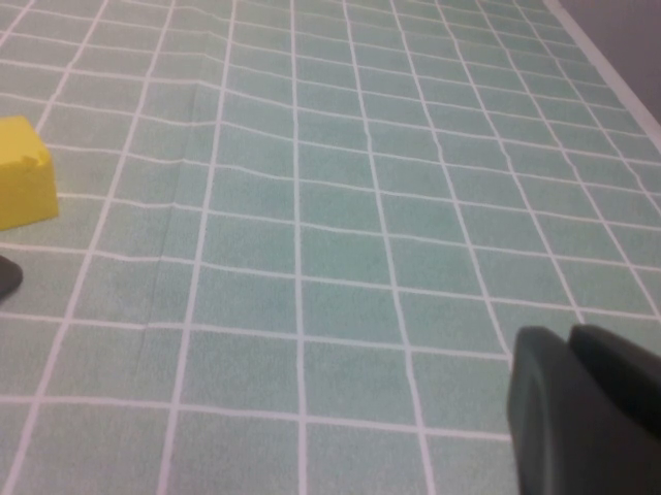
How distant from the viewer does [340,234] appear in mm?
356

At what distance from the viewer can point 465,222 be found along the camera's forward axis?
39.1 centimetres

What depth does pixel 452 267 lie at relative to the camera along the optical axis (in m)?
0.36

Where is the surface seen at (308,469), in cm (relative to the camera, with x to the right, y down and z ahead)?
(-0.8, 8.1, 24.5)

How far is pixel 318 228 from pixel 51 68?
0.22 meters

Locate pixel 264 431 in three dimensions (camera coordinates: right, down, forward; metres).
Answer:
(-0.026, 0.069, 0.253)

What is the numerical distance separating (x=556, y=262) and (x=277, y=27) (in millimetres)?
319

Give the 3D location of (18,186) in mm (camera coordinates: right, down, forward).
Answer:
(-145, -35, 295)

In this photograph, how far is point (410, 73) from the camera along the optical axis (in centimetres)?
53.4

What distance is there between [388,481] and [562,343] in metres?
0.16

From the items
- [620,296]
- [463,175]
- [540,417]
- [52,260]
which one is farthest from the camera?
[463,175]

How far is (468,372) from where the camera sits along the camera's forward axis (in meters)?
0.30

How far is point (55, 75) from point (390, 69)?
0.860 feet

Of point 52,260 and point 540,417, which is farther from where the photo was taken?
point 52,260

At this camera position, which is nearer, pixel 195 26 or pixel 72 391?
pixel 72 391

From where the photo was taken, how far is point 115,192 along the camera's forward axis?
34.3 centimetres

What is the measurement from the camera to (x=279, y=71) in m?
0.49

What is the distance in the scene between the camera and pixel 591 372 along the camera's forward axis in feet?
0.32

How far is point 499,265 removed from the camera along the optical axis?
366 millimetres

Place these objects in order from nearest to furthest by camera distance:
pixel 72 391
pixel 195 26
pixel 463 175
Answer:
pixel 72 391 → pixel 463 175 → pixel 195 26

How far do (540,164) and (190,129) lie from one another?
25.2cm

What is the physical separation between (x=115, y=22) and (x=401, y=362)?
0.36 meters

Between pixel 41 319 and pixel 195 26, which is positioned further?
pixel 195 26
